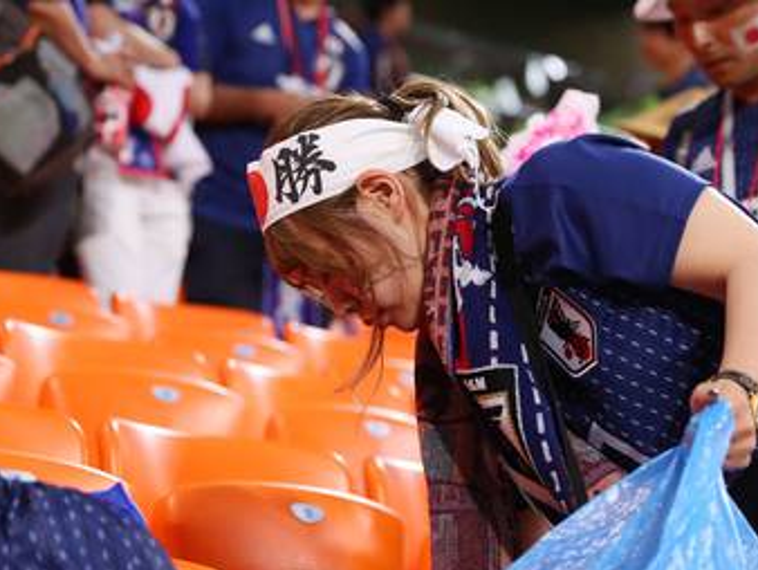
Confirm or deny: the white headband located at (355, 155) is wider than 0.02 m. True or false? True
